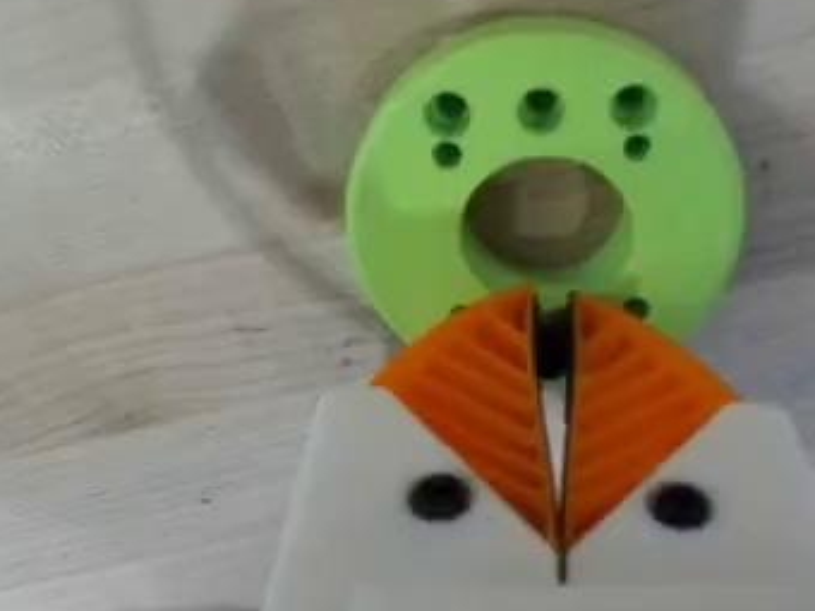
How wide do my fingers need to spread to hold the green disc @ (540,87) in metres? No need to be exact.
0.08
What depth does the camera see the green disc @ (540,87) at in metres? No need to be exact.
0.18
